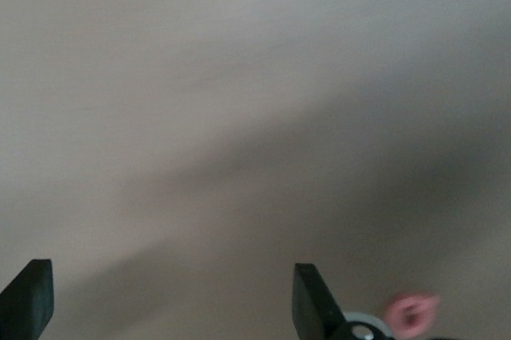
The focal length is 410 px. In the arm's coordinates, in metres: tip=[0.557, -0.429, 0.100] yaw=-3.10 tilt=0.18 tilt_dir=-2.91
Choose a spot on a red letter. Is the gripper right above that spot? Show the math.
Red letter: at (411, 312)
Spot straight below the gripper: (156, 214)
Gap right in the image ≈ 0.189 m
Gap up in the image ≈ -0.088 m
Image right, in the arm's axes = (cos(yaw), sin(yaw)) = (cos(-3.10), sin(-3.10)) = (-0.999, -0.042)
Image up, in the arm's axes = (-sin(yaw), cos(yaw)) = (0.042, -0.999)
Move = gap right · image right + gap up · image up = 0.189 · (-0.999, -0.042) + (-0.088) · (0.042, -0.999) = (-0.193, 0.080) m
Target = tip + move = (0.557, -0.429) + (-0.193, 0.080) = (0.364, -0.349) m
Length of the move = √((-0.193)² + 0.080²) = 0.209 m
Lined up (within 0.02 m)? 0.209 ≥ 0.02, so no
